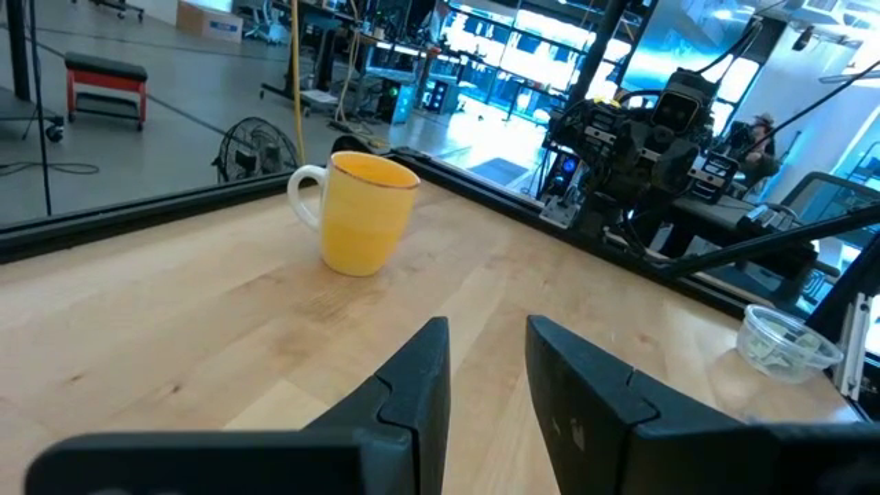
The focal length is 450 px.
forward gripper travel left to the cup seen at x=367, y=186	28.3 centimeters
the cup seen at x=367, y=186 left or right of hand	Left
